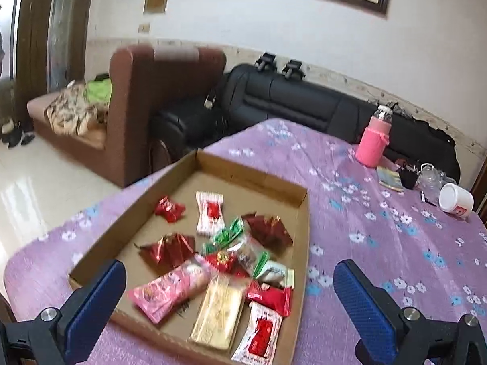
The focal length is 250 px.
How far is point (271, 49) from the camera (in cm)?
169.9
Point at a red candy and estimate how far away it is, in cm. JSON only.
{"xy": [172, 210], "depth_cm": 31.4}
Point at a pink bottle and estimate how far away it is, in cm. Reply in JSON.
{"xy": [375, 140], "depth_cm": 61.6}
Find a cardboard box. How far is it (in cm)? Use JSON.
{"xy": [246, 189], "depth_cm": 42.3}
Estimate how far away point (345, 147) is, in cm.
73.2
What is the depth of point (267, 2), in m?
1.53
